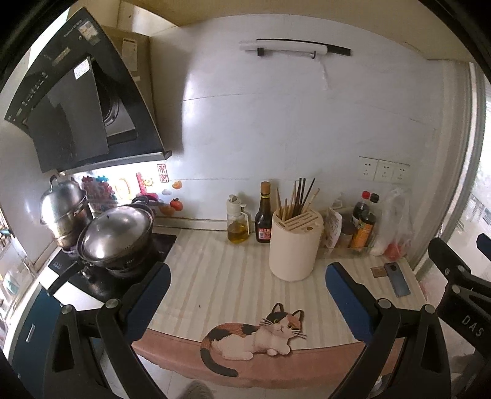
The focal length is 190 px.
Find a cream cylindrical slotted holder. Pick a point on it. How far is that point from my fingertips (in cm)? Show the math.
Where the fingertips would meet: pixel (247, 258), depth ≈ 13.1 cm
Cream cylindrical slotted holder: pixel (295, 238), depth ≈ 46.7 cm
Forward = object depth − fingertip depth = 46.7 − 13.1 = 33.6 cm
Right of the fingertips ≈ 12.3 cm
Down from the fingertips ≈ 4.2 cm
Straight-line distance = √(forward² + right² + down²) = √(33.6² + 12.3² + 4.2²) = 36.0 cm
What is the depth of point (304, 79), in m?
0.448
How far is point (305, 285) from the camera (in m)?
0.542
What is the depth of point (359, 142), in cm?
53.0
